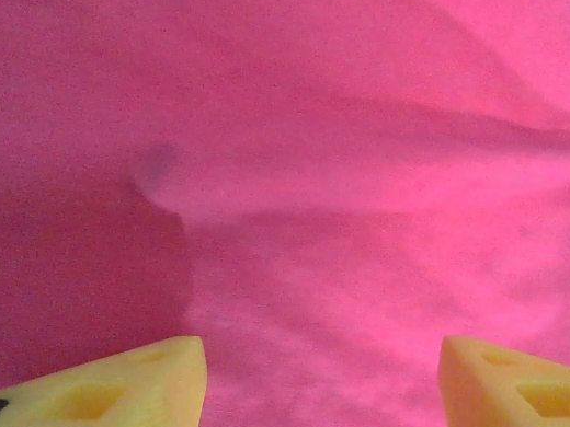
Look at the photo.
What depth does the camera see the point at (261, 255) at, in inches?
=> 4.3 in
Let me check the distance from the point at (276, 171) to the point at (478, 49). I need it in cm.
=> 8.8 cm
